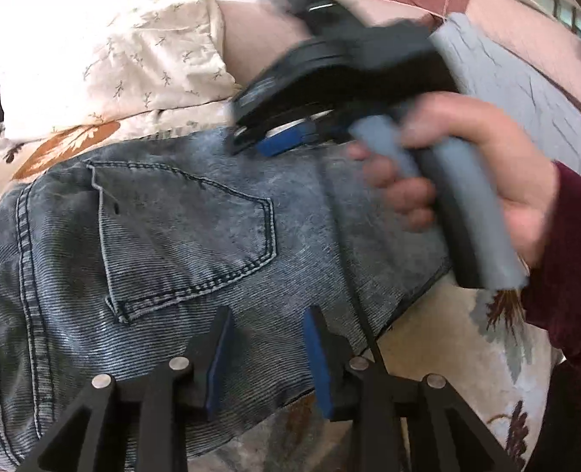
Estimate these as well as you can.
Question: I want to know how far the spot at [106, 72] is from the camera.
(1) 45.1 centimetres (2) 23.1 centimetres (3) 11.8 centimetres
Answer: 2

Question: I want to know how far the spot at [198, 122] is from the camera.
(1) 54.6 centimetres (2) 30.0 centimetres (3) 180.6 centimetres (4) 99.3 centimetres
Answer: 2

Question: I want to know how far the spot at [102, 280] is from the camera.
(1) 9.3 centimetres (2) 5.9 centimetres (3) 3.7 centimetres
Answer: 1

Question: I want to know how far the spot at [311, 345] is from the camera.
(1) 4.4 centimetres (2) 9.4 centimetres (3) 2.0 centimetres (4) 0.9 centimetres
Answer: 2

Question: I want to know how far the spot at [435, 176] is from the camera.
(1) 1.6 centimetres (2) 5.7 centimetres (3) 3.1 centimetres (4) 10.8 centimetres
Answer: 4

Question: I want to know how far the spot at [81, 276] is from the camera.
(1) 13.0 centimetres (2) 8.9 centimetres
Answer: 2

